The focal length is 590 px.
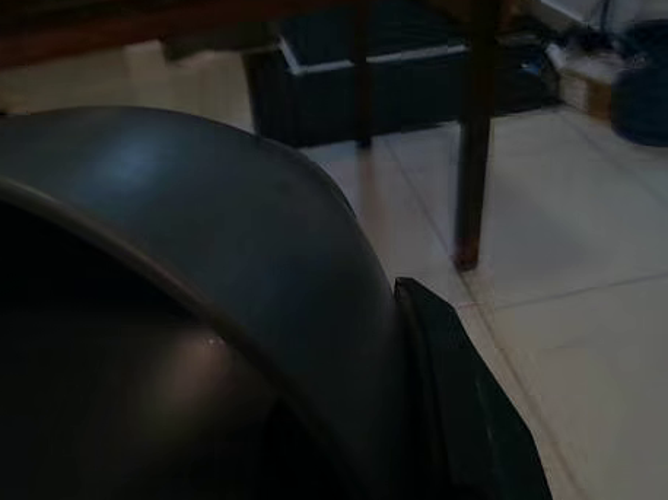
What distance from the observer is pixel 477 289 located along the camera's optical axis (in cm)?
120.5

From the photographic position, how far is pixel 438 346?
7.9cm

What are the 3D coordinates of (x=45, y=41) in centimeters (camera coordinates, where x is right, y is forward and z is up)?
(-38.7, 76.9, 28.0)

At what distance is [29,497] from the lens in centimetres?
11.9

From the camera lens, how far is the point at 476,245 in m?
1.218

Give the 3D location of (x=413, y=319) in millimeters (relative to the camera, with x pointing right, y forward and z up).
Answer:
(11, 84, -10)

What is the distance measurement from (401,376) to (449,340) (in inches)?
0.44

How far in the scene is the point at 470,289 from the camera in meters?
1.207

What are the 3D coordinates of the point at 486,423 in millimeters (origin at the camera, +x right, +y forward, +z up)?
(17, 70, -20)

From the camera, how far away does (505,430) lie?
0.236 ft

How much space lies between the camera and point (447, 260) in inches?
50.36

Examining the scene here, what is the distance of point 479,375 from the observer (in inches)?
3.11

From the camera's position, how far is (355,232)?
3.16 inches
